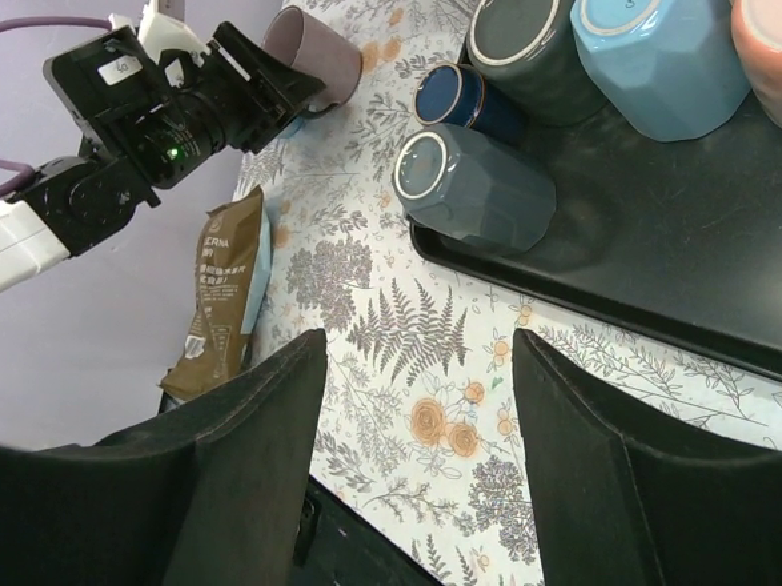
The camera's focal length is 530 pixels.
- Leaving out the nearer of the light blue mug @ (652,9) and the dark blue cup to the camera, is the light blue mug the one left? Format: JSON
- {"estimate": "no"}
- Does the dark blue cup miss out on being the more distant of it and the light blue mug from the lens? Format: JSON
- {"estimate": "no"}
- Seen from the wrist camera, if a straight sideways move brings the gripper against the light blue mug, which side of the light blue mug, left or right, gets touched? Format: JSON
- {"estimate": "left"}
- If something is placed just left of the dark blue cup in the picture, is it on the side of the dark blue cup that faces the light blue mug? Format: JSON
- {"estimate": "no"}
